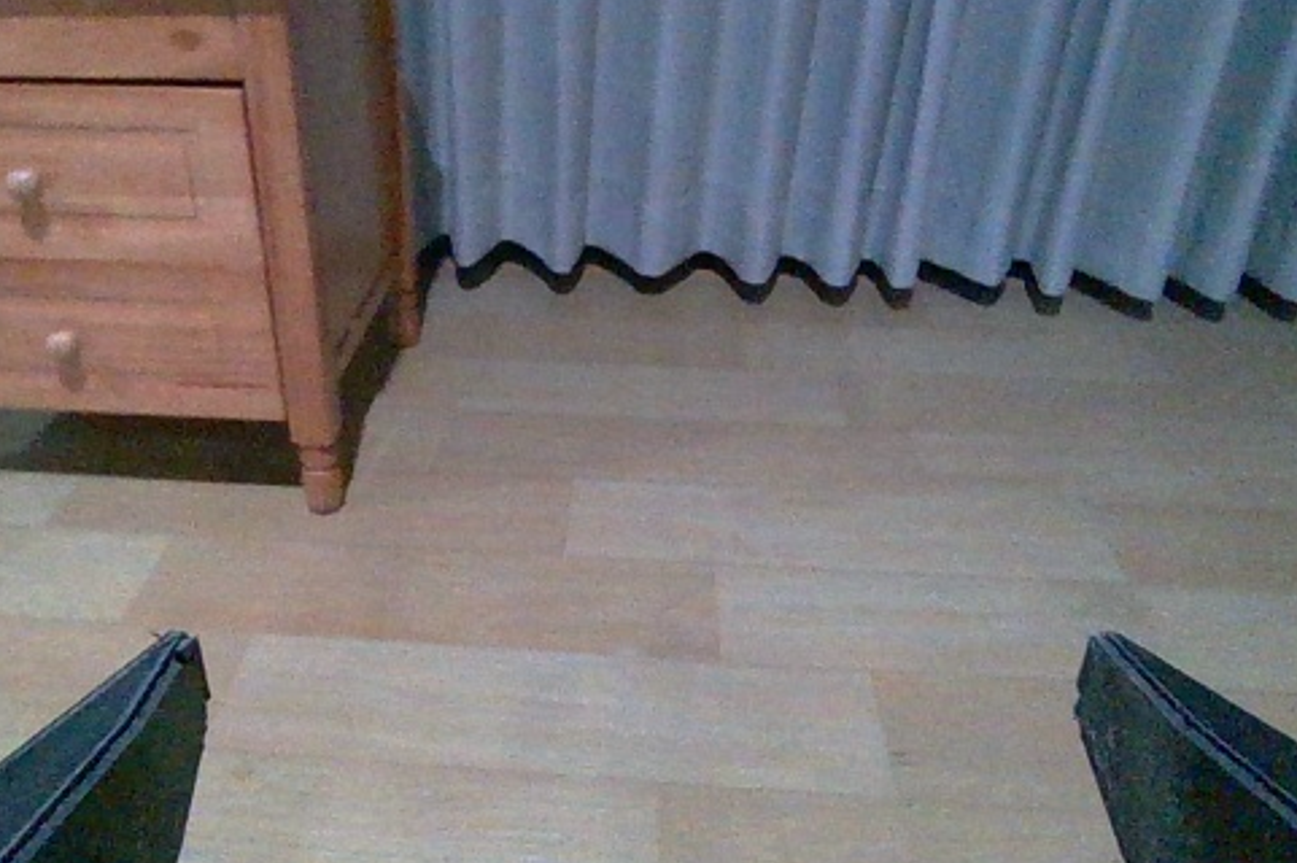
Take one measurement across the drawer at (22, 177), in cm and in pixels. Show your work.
True span ≈ 13.7 cm
Edges: (20, 258), (25, 85)
Span in pixels = sqrt((25 - 20)^2 + (258 - 85)^2) = 173 px
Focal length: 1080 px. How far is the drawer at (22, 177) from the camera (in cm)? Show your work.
Depth = focal length * true span / span in pixels = 1080 * 13.7 / 173 = 85.5 cm
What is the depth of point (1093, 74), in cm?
110.8
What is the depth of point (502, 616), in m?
0.916
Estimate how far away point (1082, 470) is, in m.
1.120
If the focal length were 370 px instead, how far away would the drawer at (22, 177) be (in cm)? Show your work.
Depth = focal length * true span / span in pixels = 370 * 13.7 / 173 = 29.3 cm
